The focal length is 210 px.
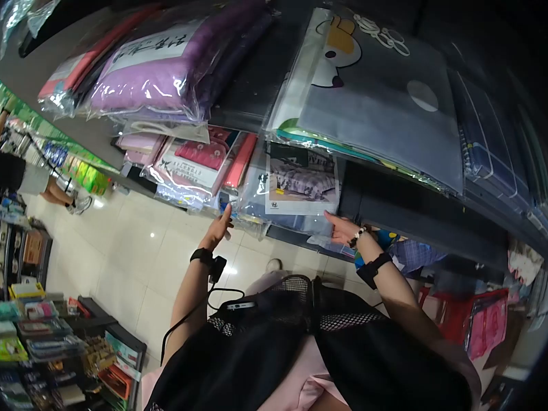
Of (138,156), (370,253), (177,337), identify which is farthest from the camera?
(138,156)

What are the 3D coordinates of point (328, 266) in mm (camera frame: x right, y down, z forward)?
(348, 383, 1274)

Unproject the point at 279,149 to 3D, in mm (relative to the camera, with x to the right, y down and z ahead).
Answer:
(17, -159, 582)

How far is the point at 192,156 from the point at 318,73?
1.414 ft

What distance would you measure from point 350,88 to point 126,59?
1.156 ft

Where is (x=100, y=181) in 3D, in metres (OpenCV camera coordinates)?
(-1.242, -0.172, 1.128)

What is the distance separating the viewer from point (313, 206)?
55.7 cm

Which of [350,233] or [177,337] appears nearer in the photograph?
[177,337]

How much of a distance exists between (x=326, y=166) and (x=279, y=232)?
2.196 feet

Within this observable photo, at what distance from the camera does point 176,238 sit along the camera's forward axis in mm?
1284

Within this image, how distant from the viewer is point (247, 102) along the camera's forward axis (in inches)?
12.20

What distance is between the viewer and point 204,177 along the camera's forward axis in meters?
0.55

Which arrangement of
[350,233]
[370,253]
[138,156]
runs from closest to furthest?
[370,253] → [350,233] → [138,156]

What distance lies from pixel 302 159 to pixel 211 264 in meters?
0.37

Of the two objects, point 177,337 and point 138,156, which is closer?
point 177,337

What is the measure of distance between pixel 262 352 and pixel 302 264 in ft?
3.53

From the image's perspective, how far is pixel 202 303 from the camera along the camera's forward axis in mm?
357

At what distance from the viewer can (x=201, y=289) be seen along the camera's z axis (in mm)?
381

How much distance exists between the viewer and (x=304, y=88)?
0.25 metres

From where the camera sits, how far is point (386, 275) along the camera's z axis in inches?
14.87

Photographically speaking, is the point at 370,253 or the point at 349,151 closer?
the point at 349,151

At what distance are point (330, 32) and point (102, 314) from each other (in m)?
1.83

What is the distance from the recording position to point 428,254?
0.67 m
